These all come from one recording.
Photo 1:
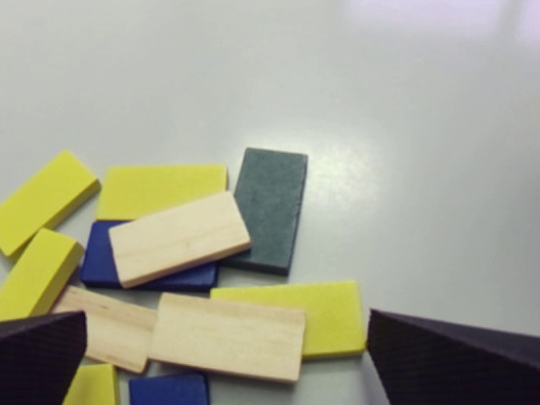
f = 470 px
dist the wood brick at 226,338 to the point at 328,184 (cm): 6.2
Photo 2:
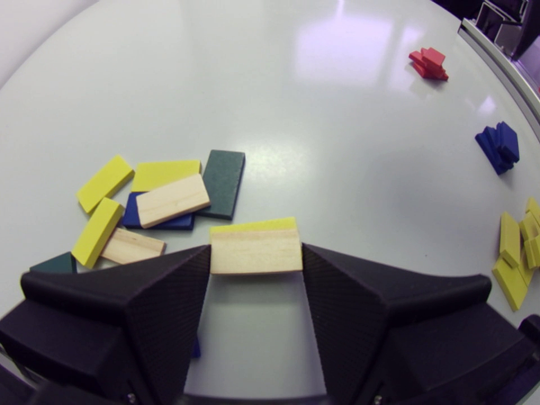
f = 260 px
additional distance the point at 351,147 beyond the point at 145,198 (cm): 3.3
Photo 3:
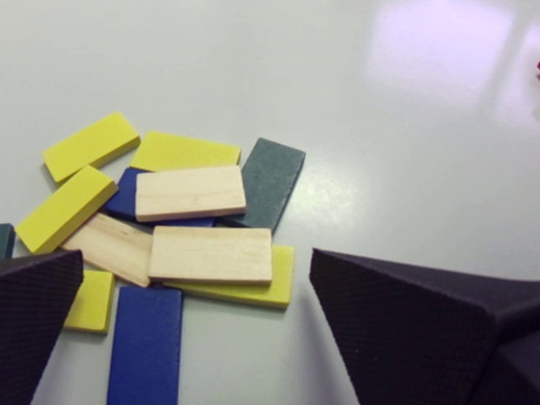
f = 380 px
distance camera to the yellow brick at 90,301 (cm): 11.1
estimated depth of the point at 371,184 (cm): 15.5
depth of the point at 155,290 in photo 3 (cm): 11.7
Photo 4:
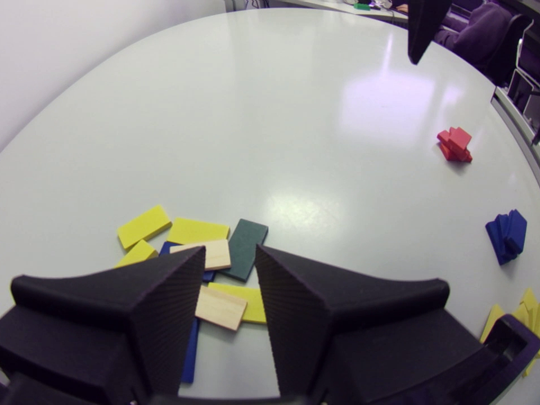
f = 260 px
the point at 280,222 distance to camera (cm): 18.5
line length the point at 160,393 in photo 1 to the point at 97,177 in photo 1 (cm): 7.6
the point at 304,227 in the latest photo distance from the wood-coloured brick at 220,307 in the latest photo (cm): 8.1
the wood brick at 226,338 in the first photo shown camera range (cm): 11.8
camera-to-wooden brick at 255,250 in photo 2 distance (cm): 14.5
